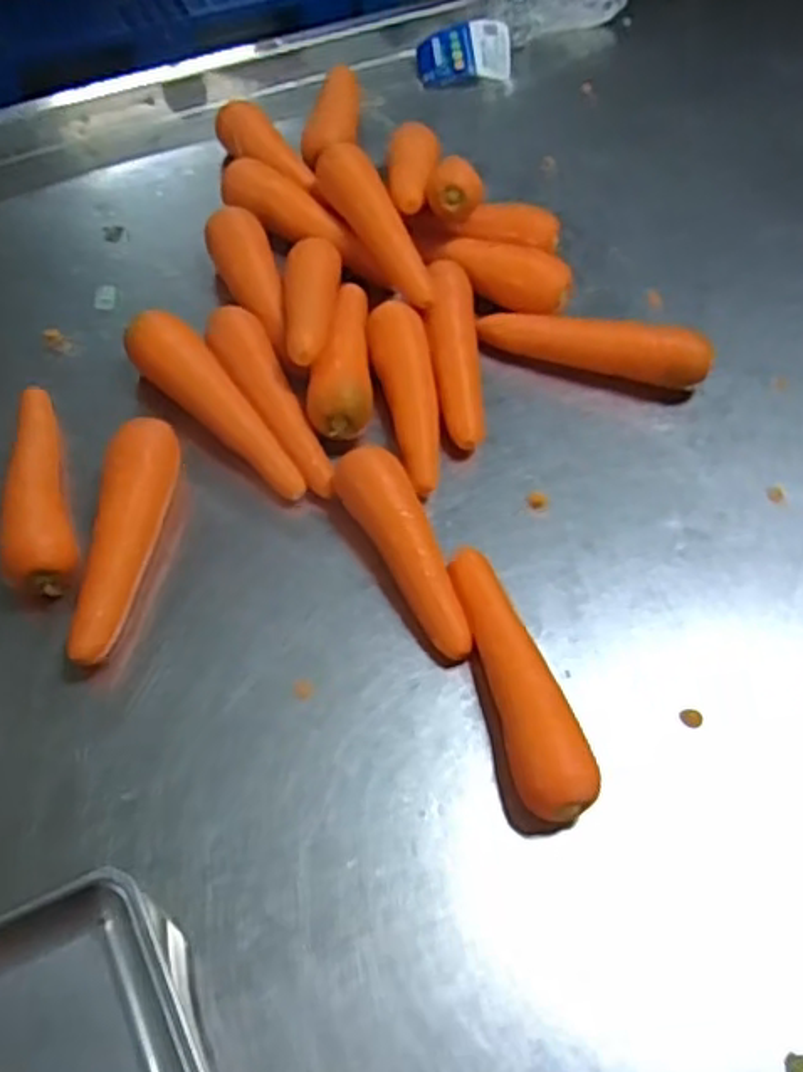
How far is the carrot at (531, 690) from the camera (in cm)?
56.2
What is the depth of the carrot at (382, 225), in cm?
75.4
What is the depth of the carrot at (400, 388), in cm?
69.3
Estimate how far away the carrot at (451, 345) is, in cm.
71.0
